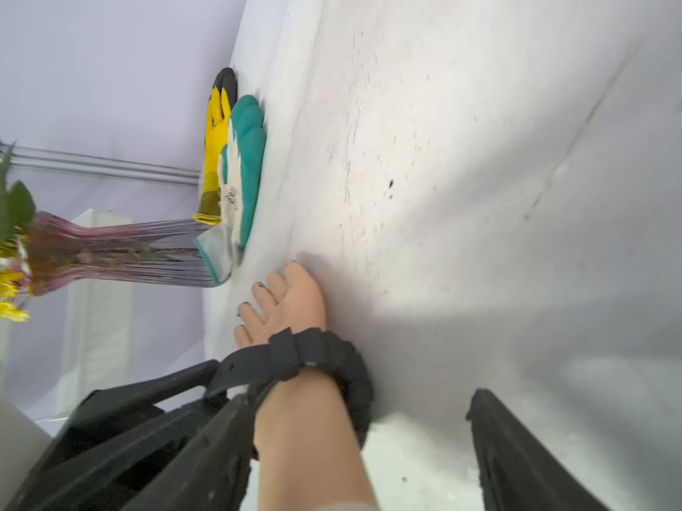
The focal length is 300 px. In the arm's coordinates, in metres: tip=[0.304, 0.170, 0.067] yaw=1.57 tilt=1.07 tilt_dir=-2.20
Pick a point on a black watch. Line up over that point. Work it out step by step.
Black watch: pixel (258, 366)
Going straight down, the gripper lands at: (470, 374)
Offset right in the picture ≈ -0.071 m
Offset up in the picture ≈ -0.004 m
Picture right, in the arm's axes = (cos(yaw), sin(yaw)) = (cos(1.57), sin(1.57)) = (0.001, 1.000)
Picture up, in the arm's axes = (-sin(yaw), cos(yaw)) = (-1.000, 0.001)
Move = offset right · picture right + offset up · picture up = -0.071 · (0.001, 1.000) + (-0.004) · (-1.000, 0.001) = (0.004, -0.071) m
Target = tip + move = (0.304, 0.170) + (0.004, -0.071) = (0.308, 0.099) m
Distance to move = √(0.004² + (-0.071)²) = 0.071 m
Lined up to begin with (within 0.02 m)? 0.071 ≥ 0.02, so no
